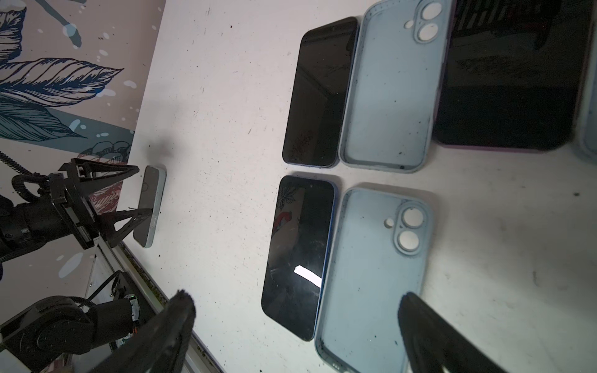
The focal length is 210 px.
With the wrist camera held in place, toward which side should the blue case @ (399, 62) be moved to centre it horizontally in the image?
left
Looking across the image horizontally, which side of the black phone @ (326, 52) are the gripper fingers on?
left
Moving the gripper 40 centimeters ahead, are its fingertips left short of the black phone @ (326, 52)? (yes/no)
no
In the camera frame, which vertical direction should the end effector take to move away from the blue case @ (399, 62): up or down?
down
